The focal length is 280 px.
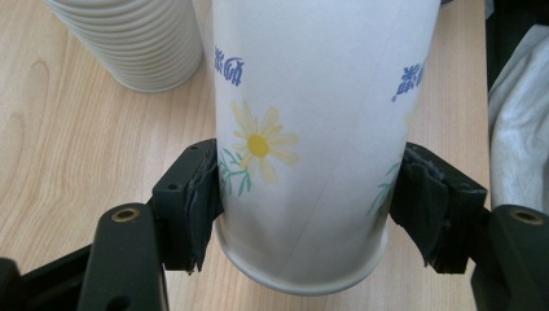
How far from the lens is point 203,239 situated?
0.083 m

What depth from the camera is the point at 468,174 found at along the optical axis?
21.5 cm

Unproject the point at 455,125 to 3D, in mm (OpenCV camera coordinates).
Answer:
(145, -25, 224)

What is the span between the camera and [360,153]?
2.65 inches

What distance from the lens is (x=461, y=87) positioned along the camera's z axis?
0.764 feet

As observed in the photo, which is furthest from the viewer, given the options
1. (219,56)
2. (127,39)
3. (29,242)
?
(29,242)

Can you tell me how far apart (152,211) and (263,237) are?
0.032m

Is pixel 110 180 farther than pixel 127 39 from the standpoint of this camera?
Yes

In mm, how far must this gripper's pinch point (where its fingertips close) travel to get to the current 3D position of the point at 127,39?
115

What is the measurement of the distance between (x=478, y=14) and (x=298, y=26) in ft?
0.941

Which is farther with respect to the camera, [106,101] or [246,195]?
[106,101]

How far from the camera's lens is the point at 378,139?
0.220ft

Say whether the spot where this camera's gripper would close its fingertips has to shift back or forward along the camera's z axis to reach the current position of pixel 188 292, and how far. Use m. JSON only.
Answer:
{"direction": "forward", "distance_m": 0.067}

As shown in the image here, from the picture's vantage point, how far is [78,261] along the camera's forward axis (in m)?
0.062

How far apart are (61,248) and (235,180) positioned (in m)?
0.166

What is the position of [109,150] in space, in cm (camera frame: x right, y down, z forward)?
(-11.4, -0.3, 19.4)

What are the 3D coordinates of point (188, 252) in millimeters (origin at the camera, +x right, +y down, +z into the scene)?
(-22, 25, 73)

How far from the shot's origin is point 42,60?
0.671ft

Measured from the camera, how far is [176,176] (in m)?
0.077

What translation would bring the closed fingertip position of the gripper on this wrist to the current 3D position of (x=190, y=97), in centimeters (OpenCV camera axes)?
(-7.2, -4.5, 9.7)

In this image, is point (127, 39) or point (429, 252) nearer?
point (429, 252)

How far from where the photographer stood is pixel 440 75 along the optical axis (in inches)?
9.20

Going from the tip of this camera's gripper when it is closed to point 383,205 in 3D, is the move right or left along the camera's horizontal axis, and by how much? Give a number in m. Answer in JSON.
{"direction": "right", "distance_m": 0.022}

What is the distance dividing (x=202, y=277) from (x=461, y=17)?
0.994 ft

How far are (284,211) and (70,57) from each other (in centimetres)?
22.1

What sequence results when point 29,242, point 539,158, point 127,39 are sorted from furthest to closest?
point 539,158 → point 29,242 → point 127,39

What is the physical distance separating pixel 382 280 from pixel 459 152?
0.116 metres
